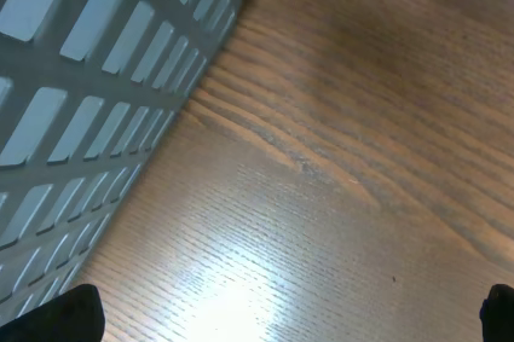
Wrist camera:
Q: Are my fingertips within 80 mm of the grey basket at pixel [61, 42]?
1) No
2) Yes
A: 1
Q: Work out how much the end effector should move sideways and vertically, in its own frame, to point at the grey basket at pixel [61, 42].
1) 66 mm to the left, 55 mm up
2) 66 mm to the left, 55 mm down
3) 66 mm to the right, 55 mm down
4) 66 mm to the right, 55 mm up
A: 1
